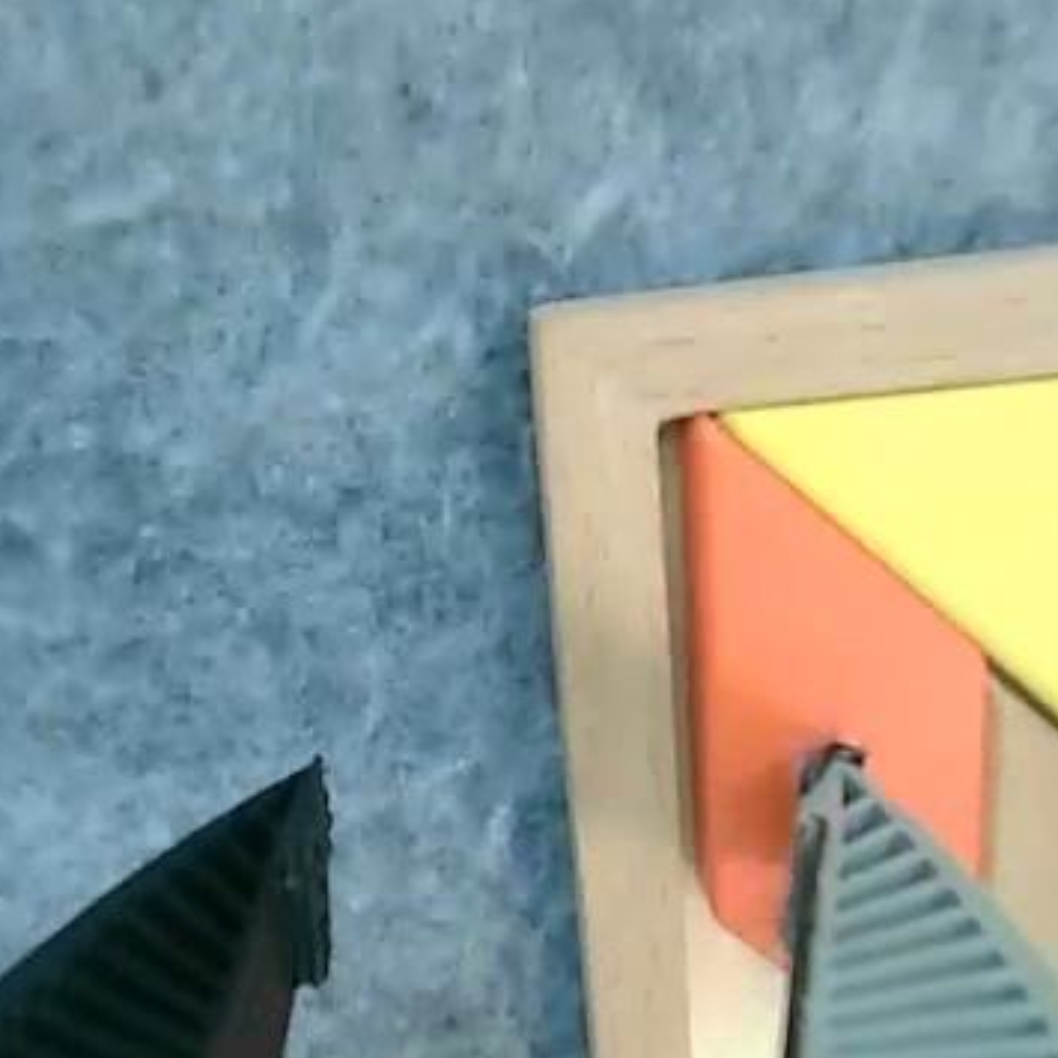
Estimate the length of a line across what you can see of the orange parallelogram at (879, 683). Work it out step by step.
Physical size ≈ 2.6 cm
Edge pixels: (691, 690), (989, 680)
Size in the image = √((989 - 691)² + (690 - 680)²) = 298 px
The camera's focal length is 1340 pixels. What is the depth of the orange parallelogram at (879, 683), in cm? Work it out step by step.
Depth = focal length · physical size / size in the image = 1340 · 2.6 / 298 = 11.7 cm
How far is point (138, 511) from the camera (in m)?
0.12
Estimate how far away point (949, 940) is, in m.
0.10
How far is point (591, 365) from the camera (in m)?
0.11
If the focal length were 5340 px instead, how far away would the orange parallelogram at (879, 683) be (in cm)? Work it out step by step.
Depth = focal length · physical size / size in the image = 5340 · 2.6 / 298 = 46.6 cm
